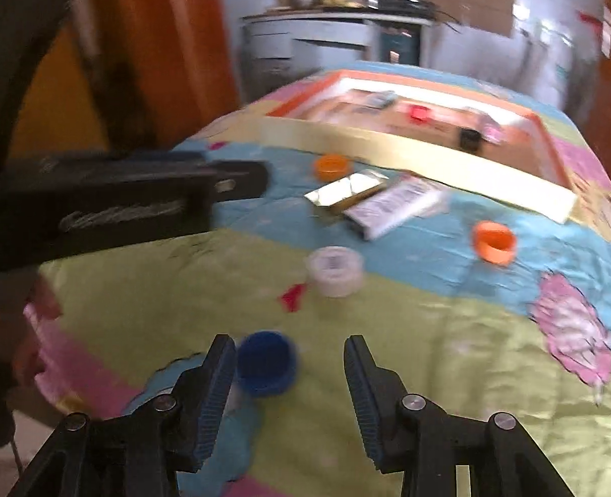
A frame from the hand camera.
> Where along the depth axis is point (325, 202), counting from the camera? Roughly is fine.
21 centimetres
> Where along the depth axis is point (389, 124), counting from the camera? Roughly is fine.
32 centimetres
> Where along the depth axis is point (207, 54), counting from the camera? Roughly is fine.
33 centimetres
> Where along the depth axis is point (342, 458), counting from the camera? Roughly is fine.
11 centimetres
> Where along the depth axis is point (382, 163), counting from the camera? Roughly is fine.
26 centimetres
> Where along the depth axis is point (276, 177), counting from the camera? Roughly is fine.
26 centimetres
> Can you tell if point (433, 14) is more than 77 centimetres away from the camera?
yes
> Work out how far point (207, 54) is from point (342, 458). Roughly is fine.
42 centimetres
